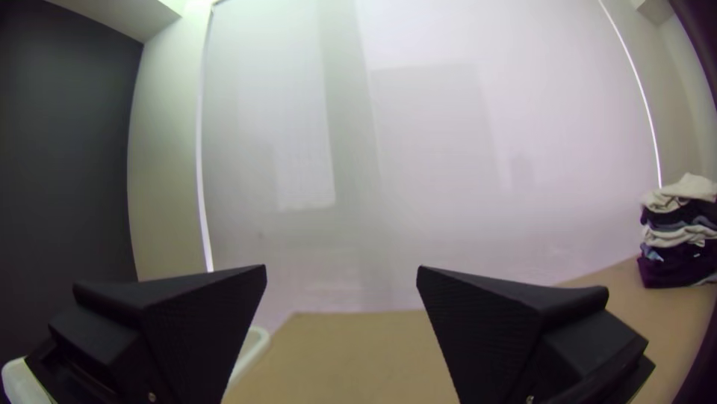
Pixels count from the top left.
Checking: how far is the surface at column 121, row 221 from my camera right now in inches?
33.1
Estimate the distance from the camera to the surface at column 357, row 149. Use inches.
26.2
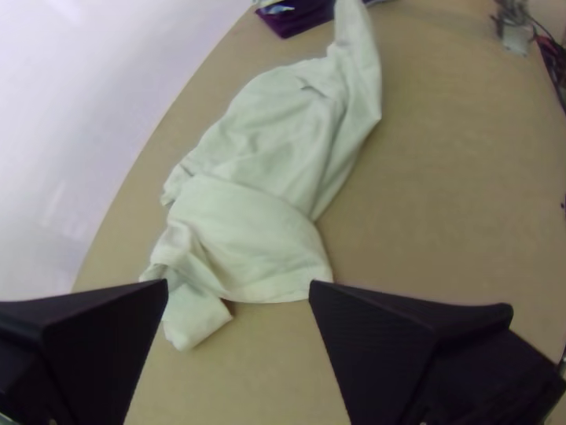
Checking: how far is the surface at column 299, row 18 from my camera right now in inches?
18.0
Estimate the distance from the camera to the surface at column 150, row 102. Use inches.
22.9
